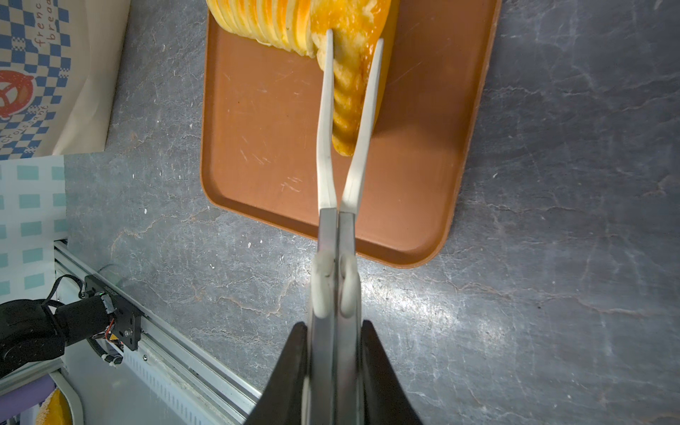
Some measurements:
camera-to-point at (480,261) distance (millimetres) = 167
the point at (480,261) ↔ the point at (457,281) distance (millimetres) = 22
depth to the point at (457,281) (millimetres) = 175
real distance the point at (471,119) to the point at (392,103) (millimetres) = 56
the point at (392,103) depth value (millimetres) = 180
